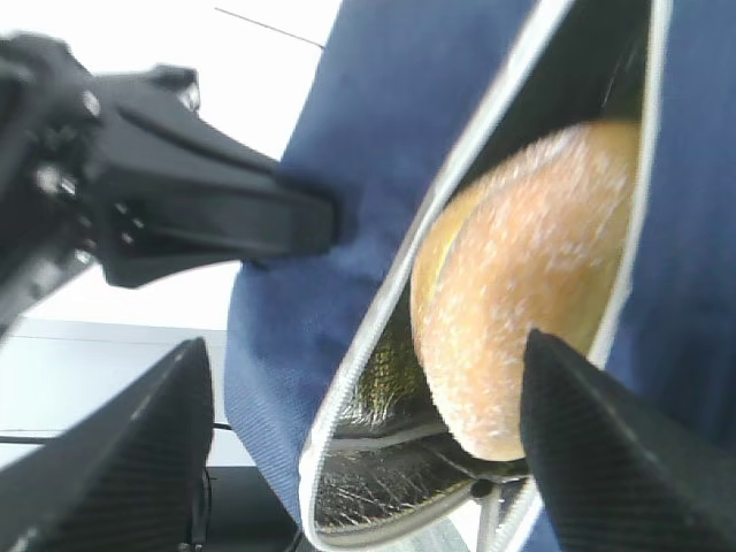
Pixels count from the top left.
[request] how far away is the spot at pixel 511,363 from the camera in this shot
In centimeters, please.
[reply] 14.8cm
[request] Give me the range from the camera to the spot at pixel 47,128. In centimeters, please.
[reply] 16.2cm
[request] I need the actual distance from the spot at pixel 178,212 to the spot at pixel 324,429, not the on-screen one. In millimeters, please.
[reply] 81mm
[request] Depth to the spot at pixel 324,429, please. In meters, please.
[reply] 0.176m
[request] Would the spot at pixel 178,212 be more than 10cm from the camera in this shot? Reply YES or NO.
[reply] YES
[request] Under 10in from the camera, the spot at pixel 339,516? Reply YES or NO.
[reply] YES
